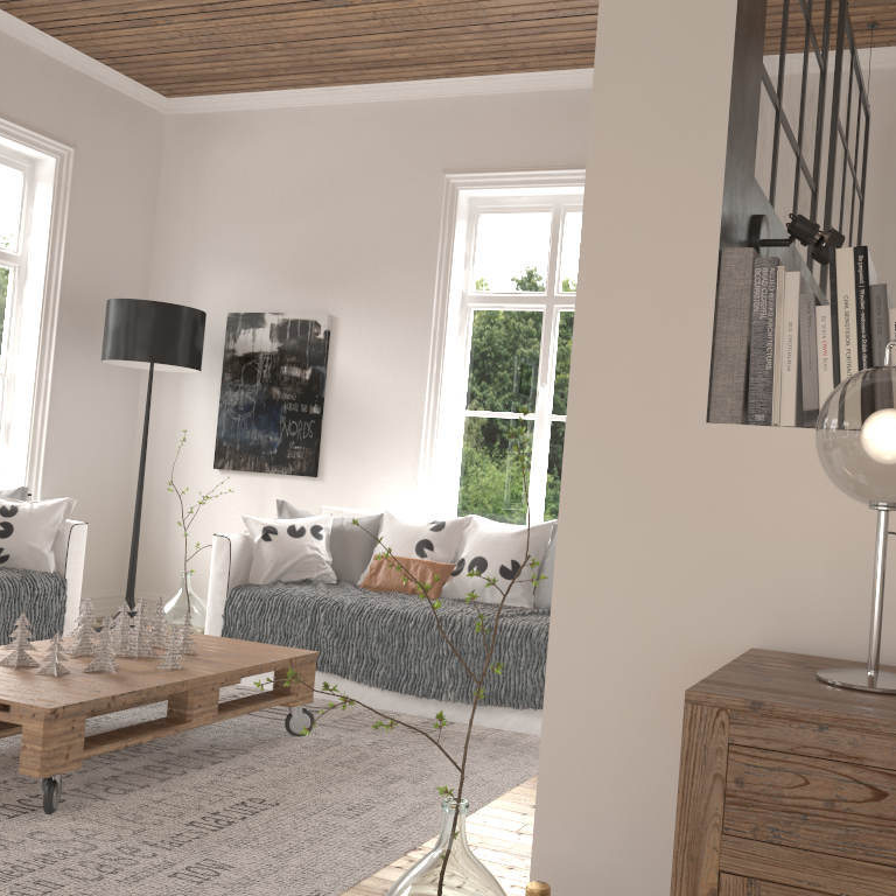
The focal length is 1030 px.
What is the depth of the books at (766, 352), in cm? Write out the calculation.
Opposite edges: (769, 257), (761, 425)
Real size ≈ 27.0 cm
Apparent size = √((769 - 761)² + (425 - 257)²) = 168 px
Distance = focal length · real size / apparent size = 1030 · 27.0 / 168 = 165.5 cm
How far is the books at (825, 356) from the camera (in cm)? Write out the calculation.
Opposite edges: (823, 305), (826, 399)
Real size ≈ 14.6 cm
Apparent size = √((826 - 823)² + (399 - 305)²) = 94 px
Distance = focal length · real size / apparent size = 1030 · 14.6 / 94 = 160.0 cm
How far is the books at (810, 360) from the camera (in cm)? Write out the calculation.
Opposite edges: (806, 292), (812, 427)
Real size ≈ 20.9 cm
Apparent size = √((812 - 806)² + (427 - 292)²) = 135 px
Distance = focal length · real size / apparent size = 1030 · 20.9 / 135 = 159.5 cm
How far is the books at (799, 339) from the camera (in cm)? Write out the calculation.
Opposite edges: (798, 272), (797, 426)
Real size ≈ 24.7 cm
Apparent size = √((798 - 797)² + (426 - 272)²) = 154 px
Distance = focal length · real size / apparent size = 1030 · 24.7 / 154 = 165.2 cm
